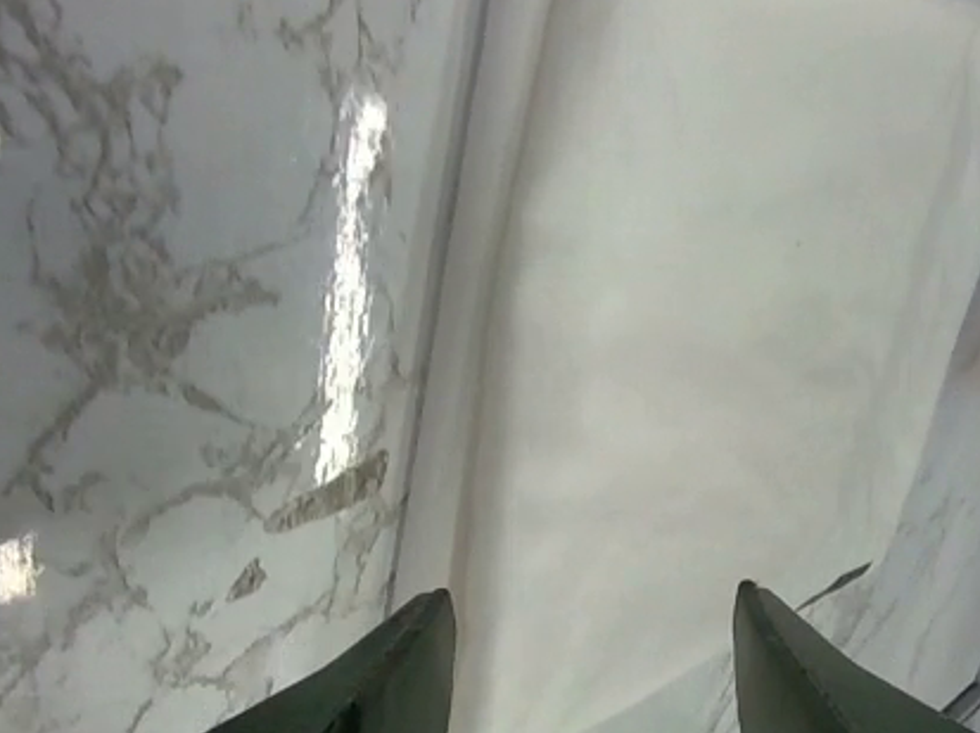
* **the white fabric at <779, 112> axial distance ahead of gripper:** 12.2 cm.
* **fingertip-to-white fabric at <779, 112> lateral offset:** 4.3 cm to the right.
